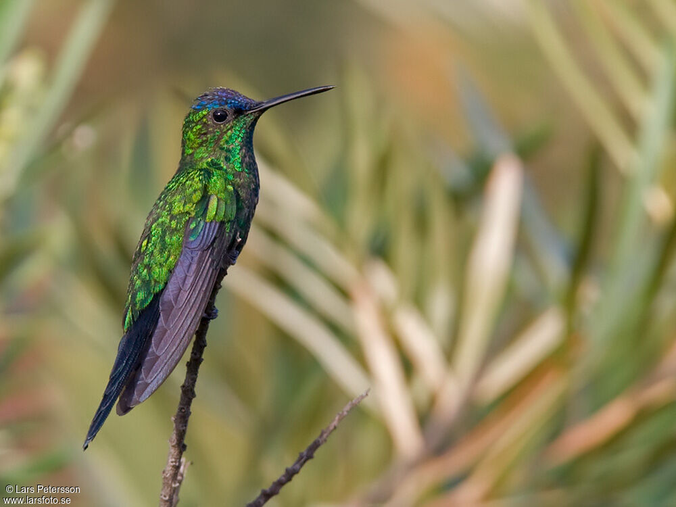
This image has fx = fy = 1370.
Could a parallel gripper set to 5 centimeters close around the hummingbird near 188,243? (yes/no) yes
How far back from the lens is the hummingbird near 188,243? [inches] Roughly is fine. 12 inches
